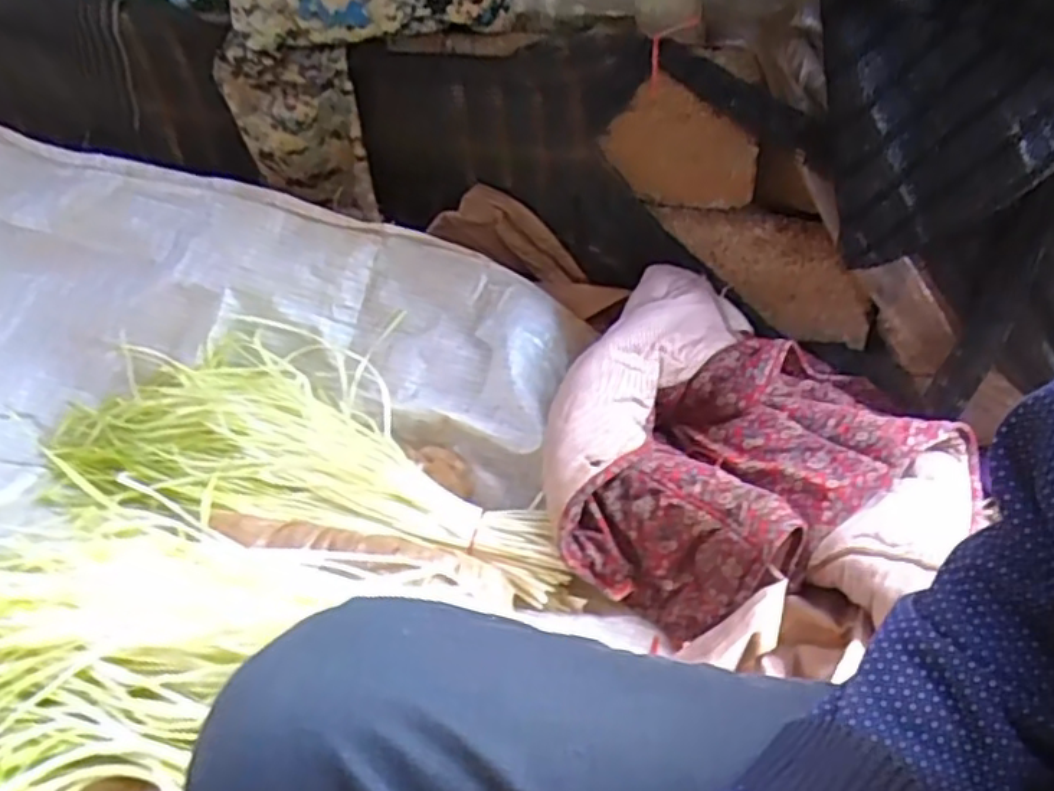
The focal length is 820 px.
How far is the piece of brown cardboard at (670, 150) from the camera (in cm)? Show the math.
Endpoints: (620, 113), (749, 204)
Real size ≈ 19.1 cm
Apparent size = √((749 − 620)² + (204 − 113)²) = 158 px
Distance from the camera = focal length × real size ÷ apparent size = 820 × 19.1 ÷ 158 = 99.1 cm
